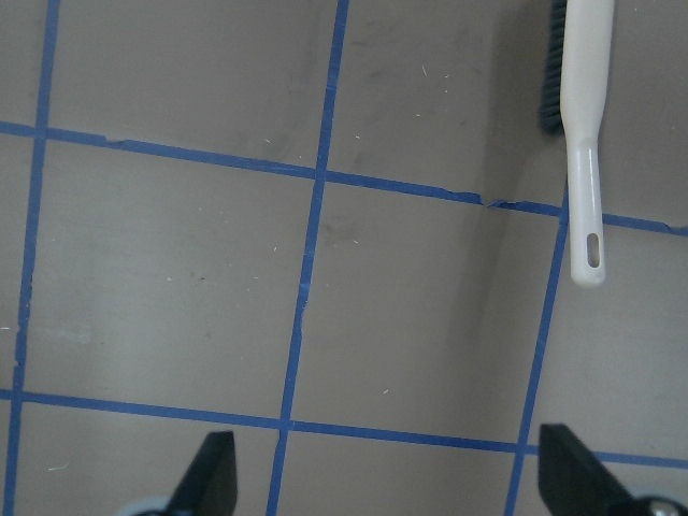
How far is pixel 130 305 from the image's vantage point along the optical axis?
45.3 centimetres

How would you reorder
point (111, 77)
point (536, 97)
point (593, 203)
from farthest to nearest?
point (536, 97)
point (111, 77)
point (593, 203)

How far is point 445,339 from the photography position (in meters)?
0.48

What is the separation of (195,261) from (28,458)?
0.24 meters

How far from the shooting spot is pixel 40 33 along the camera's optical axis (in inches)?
16.57

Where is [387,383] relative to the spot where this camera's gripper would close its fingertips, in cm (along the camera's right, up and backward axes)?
(2.8, -6.1, -32.1)

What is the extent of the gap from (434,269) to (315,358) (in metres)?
0.14

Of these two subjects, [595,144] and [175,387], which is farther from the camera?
[175,387]

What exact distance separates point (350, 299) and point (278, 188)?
12.2 cm

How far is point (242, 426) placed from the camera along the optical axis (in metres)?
0.47

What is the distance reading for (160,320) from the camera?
1.498 feet

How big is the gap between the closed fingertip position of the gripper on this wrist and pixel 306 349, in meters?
0.32

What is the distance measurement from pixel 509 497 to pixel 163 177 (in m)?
0.46

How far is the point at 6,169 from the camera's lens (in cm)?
43.1

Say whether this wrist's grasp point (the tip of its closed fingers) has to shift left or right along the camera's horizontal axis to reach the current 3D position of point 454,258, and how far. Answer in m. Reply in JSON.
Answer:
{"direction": "right", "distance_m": 0.091}

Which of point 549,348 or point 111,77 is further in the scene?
point 549,348

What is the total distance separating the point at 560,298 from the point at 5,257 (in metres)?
0.51

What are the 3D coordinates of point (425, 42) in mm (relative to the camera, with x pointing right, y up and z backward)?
(72, 195, -448)

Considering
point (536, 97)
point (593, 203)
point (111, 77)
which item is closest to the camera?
point (593, 203)

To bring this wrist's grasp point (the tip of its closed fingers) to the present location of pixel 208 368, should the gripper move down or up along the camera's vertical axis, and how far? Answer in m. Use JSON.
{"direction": "down", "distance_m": 0.043}

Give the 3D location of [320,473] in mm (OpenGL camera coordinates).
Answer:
(-24, -209, -486)

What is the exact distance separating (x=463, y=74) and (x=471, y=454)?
14.39 inches

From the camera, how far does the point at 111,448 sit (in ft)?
1.53

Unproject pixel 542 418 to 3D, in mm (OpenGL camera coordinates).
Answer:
(197, -159, -499)

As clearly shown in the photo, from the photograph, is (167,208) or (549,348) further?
(549,348)

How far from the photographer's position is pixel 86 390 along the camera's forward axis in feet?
1.50

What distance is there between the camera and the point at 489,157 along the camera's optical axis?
46.5 centimetres
